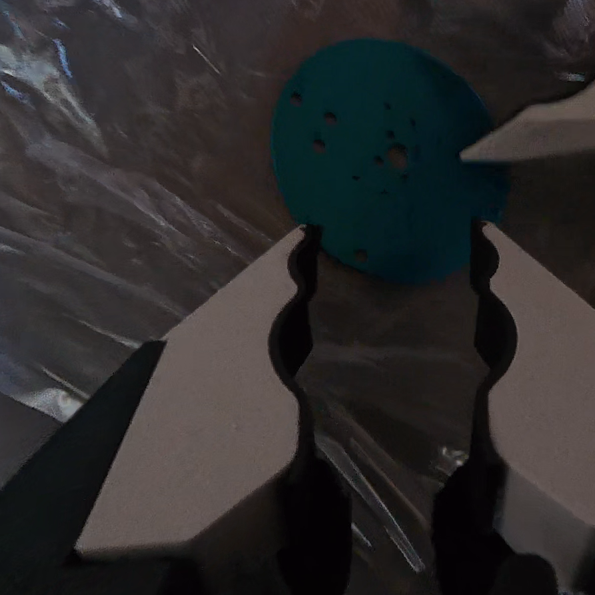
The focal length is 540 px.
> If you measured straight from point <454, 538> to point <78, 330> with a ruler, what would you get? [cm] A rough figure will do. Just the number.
12
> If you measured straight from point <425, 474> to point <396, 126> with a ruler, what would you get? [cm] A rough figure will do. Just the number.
11
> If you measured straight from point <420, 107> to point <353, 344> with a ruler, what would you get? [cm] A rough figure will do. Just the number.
8
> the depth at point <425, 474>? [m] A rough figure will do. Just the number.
0.15
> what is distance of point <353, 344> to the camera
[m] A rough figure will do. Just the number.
0.16
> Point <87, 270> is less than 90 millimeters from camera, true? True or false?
false
